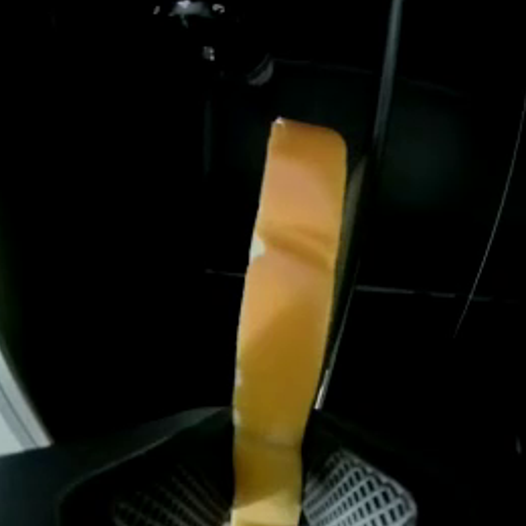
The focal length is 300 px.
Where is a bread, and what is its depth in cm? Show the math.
Location: (282, 322)
Edges: (239, 333), (327, 346)
Size in pixels = sqrt((327 - 239)^2 + (346 - 333)^2) = 89 px
Actual size: about 2.6 cm
Depth = focal length * actual size / size in pixels = 300 * 2.6 / 89 = 8.8 cm
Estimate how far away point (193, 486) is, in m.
0.07
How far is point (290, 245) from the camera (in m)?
0.09
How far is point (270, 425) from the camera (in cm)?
8.6
